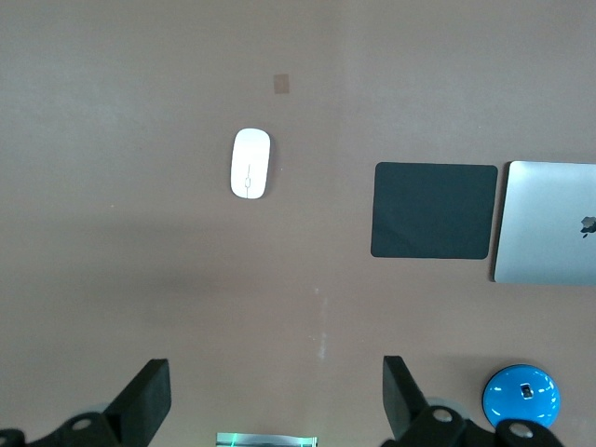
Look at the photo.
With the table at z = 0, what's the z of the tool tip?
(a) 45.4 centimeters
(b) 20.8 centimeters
a
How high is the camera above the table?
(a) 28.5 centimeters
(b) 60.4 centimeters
b
